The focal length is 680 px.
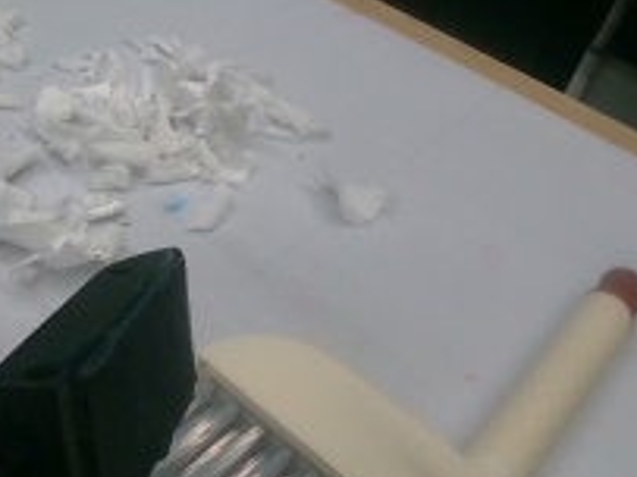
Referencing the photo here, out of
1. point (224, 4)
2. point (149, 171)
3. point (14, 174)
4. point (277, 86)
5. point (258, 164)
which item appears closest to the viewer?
point (14, 174)

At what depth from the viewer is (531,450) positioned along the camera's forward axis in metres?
0.21

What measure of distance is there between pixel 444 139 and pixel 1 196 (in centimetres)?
22.4

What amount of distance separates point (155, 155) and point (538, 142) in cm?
23.0

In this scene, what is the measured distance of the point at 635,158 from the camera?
42.6 centimetres

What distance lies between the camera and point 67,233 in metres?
0.24

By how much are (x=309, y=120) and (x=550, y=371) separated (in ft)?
0.58

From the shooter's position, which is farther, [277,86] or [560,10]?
[560,10]

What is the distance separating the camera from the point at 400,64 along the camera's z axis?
44.1 cm

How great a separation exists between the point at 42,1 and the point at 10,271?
0.21m

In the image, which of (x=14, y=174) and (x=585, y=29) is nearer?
(x=14, y=174)

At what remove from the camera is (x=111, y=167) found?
0.28 meters

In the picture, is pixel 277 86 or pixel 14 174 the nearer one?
pixel 14 174

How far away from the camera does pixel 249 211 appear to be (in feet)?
0.92

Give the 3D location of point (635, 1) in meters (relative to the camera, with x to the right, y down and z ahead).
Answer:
(0.726, -0.543, 1.523)

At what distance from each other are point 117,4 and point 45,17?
4.7cm

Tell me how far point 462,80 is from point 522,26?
143.5 centimetres

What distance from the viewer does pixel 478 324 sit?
0.26m

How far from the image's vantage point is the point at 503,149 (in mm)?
386

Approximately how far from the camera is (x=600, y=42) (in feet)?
5.23

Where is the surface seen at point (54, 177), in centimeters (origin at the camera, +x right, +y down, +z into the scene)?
(-9.9, -2.3, 26.7)

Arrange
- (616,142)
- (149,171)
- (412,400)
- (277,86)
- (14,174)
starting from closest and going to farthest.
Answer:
(412,400) → (14,174) → (149,171) → (277,86) → (616,142)

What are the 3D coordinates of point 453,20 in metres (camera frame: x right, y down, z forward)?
(0.377, -0.603, 1.889)
